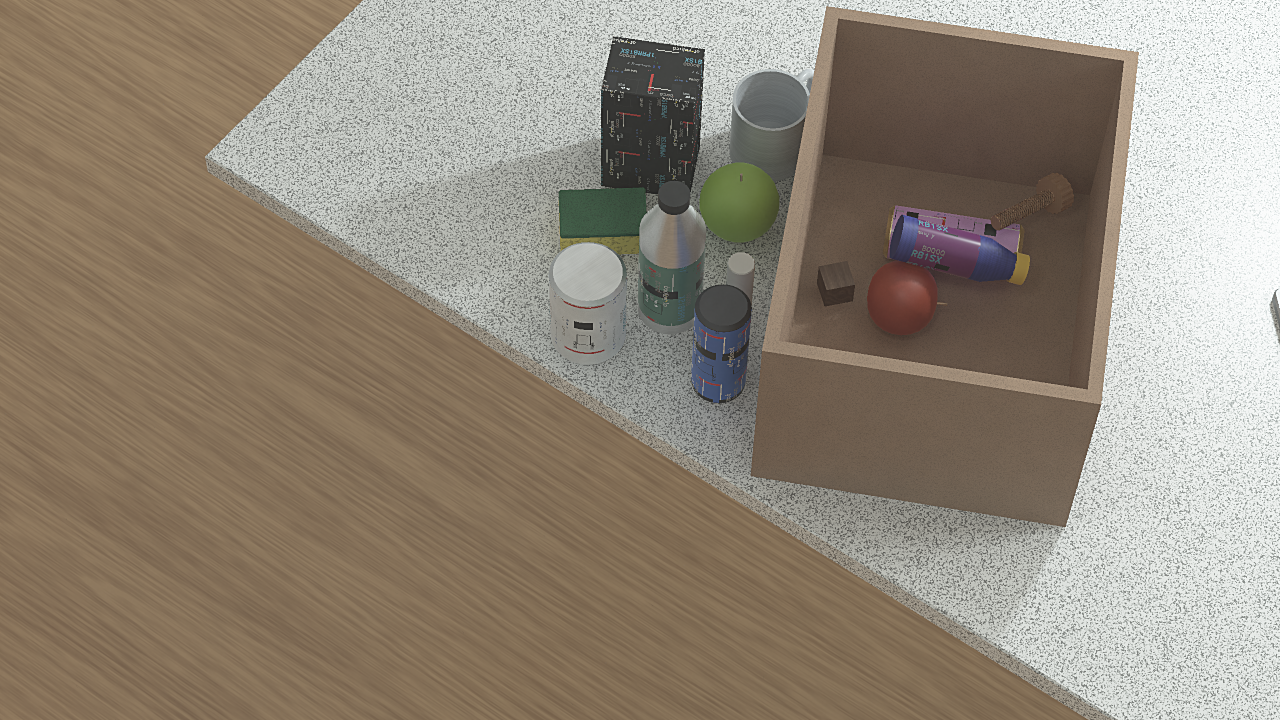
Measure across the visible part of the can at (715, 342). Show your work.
Real size ≈ 5.3 cm
Edges: (693, 341), (748, 345)
Size in the image = sqrt((748 - 693)^2 + (345 - 341)^2) = 55 px
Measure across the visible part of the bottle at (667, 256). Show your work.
Real size ≈ 6.2 cm
Edges: (639, 256), (704, 258)
Size in the image = sqrt((704 - 639)^2 + (258 - 256)^2) = 65 px
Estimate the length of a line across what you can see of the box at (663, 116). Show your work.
Real size ≈ 9.8 cm
Edges: (601, 113), (700, 118)
Size in the image = sqrt((700 - 601)^2 + (118 - 113)^2) = 99 px
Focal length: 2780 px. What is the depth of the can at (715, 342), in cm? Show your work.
Distance from the camera = focal length * real size / size in the image = 2780 * 5.3 / 55 = 267.9 cm
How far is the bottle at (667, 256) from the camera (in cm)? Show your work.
Distance from the camera = focal length * real size / size in the image = 2780 * 6.2 / 65 = 265.2 cm
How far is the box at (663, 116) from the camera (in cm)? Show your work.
Distance from the camera = focal length * real size / size in the image = 2780 * 9.8 / 99 = 275.2 cm
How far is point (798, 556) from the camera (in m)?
3.403
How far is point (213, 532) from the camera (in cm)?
341.1
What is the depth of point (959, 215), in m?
2.747
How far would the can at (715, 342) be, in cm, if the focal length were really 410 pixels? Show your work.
Distance from the camera = focal length * real size / size in the image = 410 * 5.3 / 55 = 39.5 cm
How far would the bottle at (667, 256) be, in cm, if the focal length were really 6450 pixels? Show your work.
Distance from the camera = focal length * real size / size in the image = 6450 * 6.2 / 65 = 615.2 cm
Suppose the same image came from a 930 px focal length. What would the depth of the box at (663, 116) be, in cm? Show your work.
Distance from the camera = focal length * real size / size in the image = 930 * 9.8 / 99 = 92.1 cm
